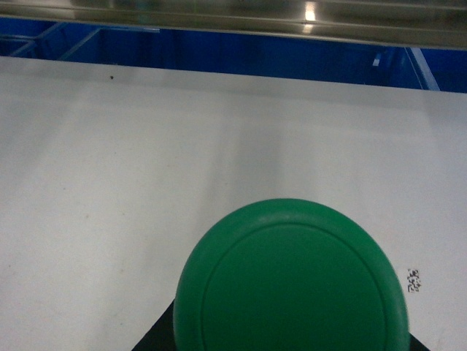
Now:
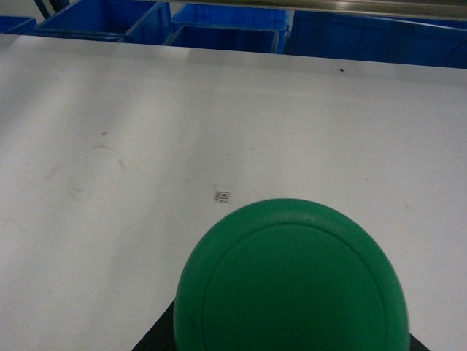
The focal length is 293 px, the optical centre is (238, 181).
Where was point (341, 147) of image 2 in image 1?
[64, 152]
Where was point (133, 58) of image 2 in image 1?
out of view
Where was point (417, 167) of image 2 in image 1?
[124, 171]
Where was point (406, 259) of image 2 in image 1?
[54, 263]
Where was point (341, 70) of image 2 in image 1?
[111, 77]
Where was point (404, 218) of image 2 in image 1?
[79, 222]
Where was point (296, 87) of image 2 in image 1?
[58, 92]
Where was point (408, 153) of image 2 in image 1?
[125, 158]
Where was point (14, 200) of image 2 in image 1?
out of view
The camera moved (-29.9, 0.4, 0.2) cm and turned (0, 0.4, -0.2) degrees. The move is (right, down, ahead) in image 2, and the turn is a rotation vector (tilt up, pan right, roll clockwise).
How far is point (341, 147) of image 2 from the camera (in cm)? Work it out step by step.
Match in image 1: (64, 152)
Lens distortion: small
Corrected for the turn = (64, 152) rotated by (0, -0.4, 0.2) degrees = (61, 151)
Disparity in x = 61 − 341 = -280 px
Pixels from centre = 61 − 238 = -177 px
Depth = (focal length × move right − pixels from centre × move ahead) ÷ disparity = (293 × (-29.9) − (-177) × 0.2) ÷ (-280) = (-8760.7 − (-35.4)) ÷ (-280) = -8725.3 ÷ (-280) = 31.2 cm
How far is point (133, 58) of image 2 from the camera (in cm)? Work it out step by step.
Match in image 1: out of view, so can't triangulate
Depth ≈ 39.5 cm
